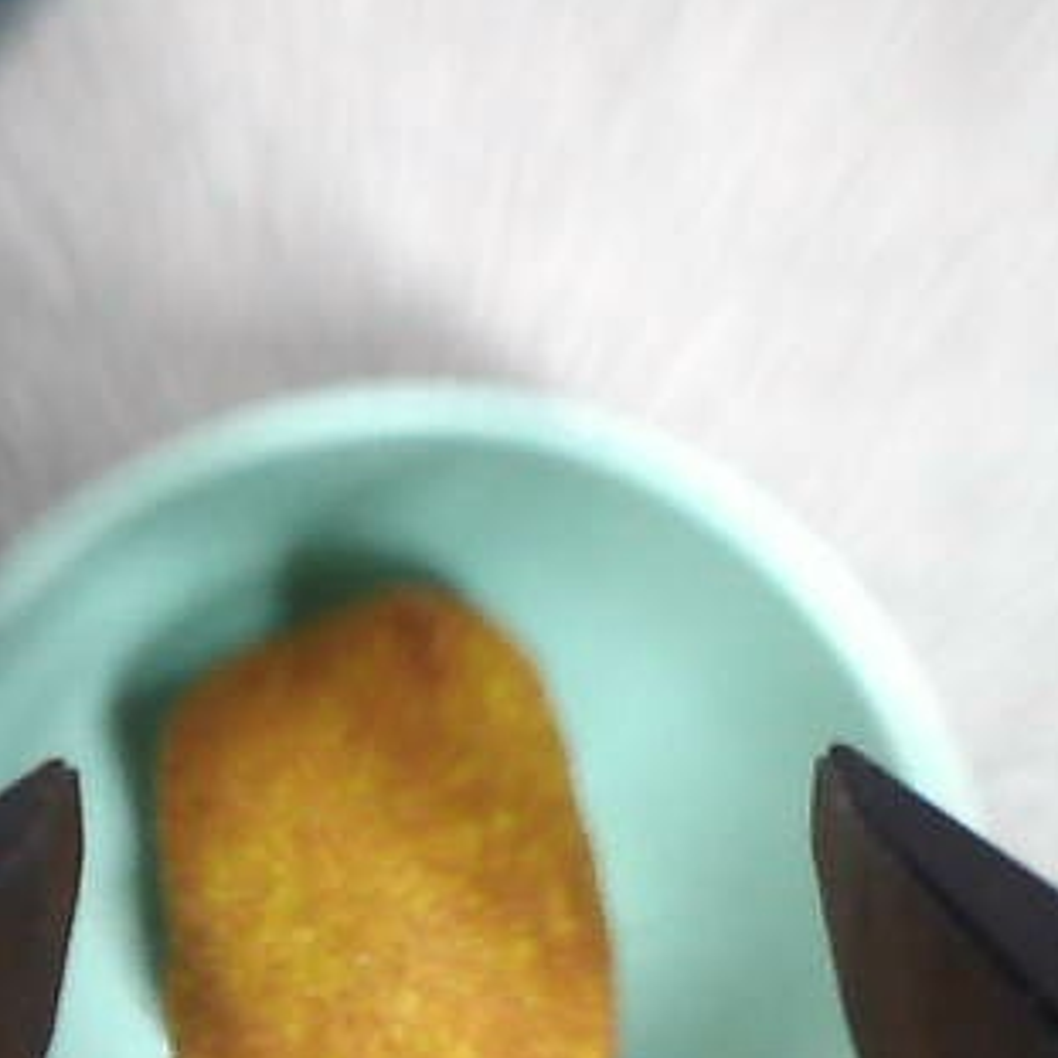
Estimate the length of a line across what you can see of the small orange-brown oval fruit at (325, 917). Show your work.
Physical span ≈ 4.9 cm
Edge pixels: (168, 942), (595, 875)
Apparent span = √((595 − 168)² + (942 − 875)²) = 432 px
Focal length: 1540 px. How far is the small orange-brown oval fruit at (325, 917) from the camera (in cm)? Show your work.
Depth = focal length × physical span / apparent span = 1540 × 4.9 / 432 = 17.5 cm
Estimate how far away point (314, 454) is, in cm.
16.9
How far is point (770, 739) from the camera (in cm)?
18.7
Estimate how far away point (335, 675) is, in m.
0.18
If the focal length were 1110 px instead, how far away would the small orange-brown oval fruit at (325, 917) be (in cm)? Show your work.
Depth = focal length × physical span / apparent span = 1110 × 4.9 / 432 = 12.6 cm
